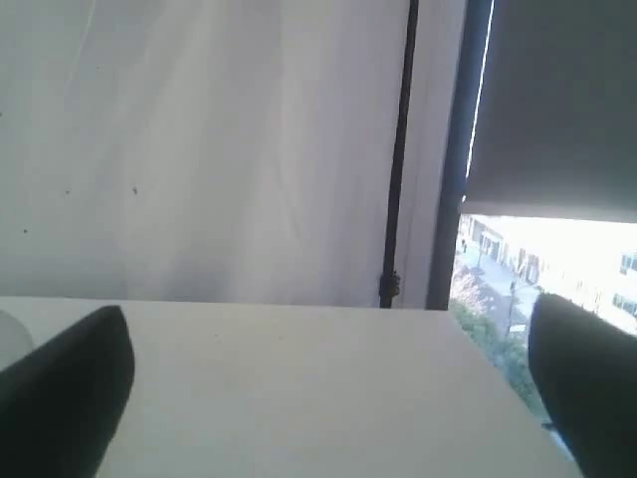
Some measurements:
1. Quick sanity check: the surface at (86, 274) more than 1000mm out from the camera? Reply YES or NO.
NO.
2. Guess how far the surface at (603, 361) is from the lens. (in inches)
3.6in.
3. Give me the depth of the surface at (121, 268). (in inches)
31.7in.
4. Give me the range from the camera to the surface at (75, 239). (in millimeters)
782mm.
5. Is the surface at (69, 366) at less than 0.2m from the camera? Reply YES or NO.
YES.
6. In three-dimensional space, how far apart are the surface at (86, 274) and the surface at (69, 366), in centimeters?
78.0cm.
